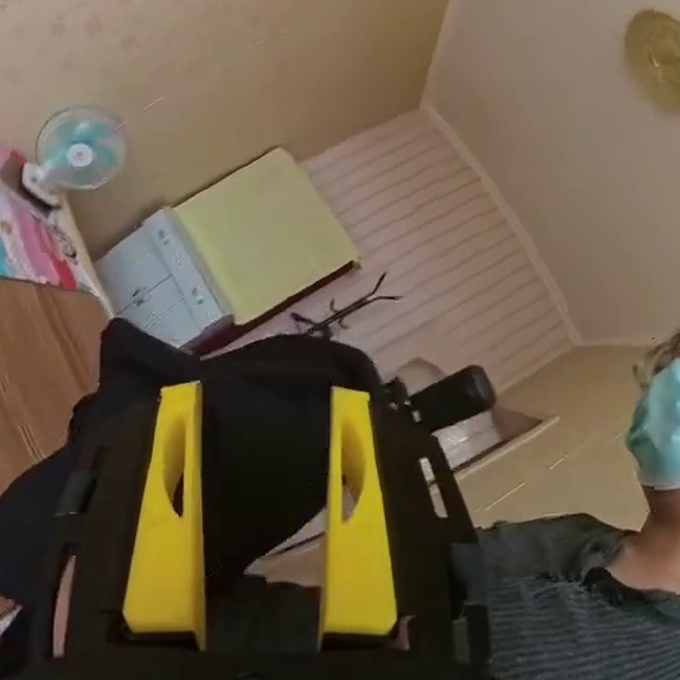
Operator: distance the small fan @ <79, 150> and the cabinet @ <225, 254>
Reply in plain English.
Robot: The direct distance between the small fan @ <79, 150> and the cabinet @ <225, 254> works out to 4.3ft.
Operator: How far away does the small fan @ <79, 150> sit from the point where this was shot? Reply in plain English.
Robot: The small fan @ <79, 150> has a depth from the camera of 3.4ft.
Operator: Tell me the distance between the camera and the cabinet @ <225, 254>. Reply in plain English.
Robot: In this image, the depth of the cabinet @ <225, 254> is roughly 7.6ft.
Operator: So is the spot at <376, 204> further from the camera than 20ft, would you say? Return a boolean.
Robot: false
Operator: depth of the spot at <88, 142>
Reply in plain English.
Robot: The spot at <88, 142> lies at roughly 3.4ft from the camera.
